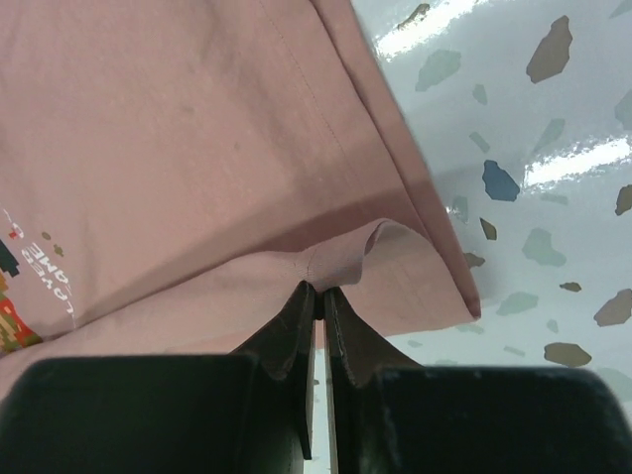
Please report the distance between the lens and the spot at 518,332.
I'd estimate 7.8 inches.
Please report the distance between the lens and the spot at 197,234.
I'd estimate 9.8 inches.
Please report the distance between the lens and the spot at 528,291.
I'd estimate 7.4 inches.
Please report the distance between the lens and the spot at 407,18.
I'd estimate 6.2 inches.
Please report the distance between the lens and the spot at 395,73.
I'd estimate 6.6 inches.
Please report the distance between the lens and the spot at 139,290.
I'd estimate 11.6 inches.
